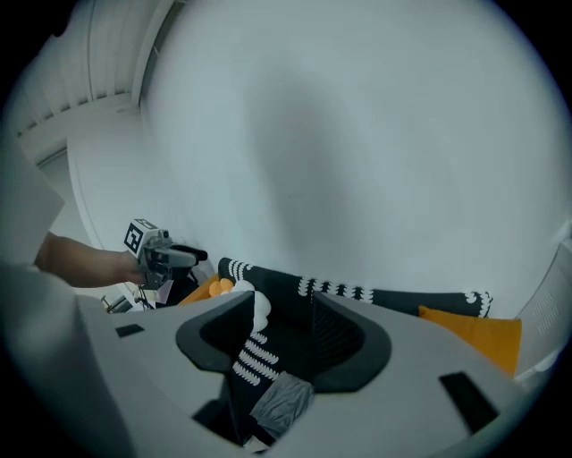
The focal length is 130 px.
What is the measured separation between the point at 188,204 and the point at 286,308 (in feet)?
3.658

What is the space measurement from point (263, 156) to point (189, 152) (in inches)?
26.20

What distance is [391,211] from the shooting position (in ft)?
0.987

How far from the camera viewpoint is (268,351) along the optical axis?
54.9 centimetres

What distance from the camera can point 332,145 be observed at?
308 millimetres

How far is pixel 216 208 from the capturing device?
76.9 centimetres

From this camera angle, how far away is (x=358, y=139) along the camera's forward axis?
0.266m

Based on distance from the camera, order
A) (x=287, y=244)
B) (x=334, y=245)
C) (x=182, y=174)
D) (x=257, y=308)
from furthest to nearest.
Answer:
(x=182, y=174) > (x=257, y=308) > (x=287, y=244) > (x=334, y=245)

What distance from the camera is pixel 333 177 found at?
348 mm

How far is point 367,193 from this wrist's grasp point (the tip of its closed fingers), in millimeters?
338

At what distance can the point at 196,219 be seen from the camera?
3.404ft

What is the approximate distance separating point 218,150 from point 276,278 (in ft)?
2.339

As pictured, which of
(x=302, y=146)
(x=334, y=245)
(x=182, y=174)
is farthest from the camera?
(x=182, y=174)

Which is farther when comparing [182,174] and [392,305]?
[182,174]

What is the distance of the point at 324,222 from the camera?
0.428 metres

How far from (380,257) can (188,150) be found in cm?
120.0

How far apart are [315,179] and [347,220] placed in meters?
0.153

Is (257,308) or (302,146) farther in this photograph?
(257,308)

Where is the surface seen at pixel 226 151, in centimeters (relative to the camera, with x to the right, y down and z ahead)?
(-27.4, -35.5, 54.8)

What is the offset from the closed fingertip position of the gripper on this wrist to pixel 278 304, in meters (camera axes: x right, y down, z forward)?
(-0.034, 0.364, 0.578)

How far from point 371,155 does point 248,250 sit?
2.365 ft

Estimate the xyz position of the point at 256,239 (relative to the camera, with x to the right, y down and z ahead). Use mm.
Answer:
(-152, 55, 678)

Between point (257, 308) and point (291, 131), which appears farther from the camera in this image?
point (257, 308)

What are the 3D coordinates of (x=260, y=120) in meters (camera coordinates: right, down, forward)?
(-0.089, -0.381, 0.399)

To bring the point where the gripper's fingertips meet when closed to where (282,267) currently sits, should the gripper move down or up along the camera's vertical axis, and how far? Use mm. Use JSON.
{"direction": "down", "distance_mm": 146}

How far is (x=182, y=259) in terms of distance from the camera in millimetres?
226

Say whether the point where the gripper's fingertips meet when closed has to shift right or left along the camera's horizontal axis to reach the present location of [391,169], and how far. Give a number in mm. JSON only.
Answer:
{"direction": "right", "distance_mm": 258}
